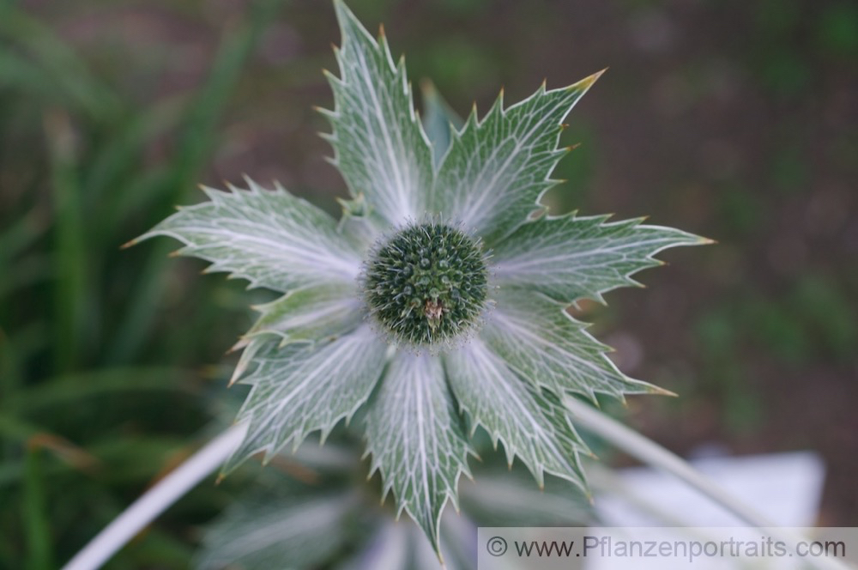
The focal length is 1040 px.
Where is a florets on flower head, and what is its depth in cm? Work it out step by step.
Position in the image: (426, 284)
Endpoints: (384, 333), (468, 236)
Size in pixels = sqrt((468 - 384)^2 + (333 - 236)^2) = 128 px
True size ≈ 2.2 cm
Distance = focal length * true size / size in pixels = 1040 * 2.2 / 128 = 17.9 cm
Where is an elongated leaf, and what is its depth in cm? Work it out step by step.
Position in the image: (263, 239)
Endpoints: (162, 221), (359, 259)
Size in pixels = sqrt((359 - 162)^2 + (259 - 221)^2) = 201 px
True size ≈ 3.4 cm
Distance = focal length * true size / size in pixels = 1040 * 3.4 / 201 = 17.6 cm
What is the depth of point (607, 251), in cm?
17.3
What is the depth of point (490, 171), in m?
0.181
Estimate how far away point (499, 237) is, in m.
0.187
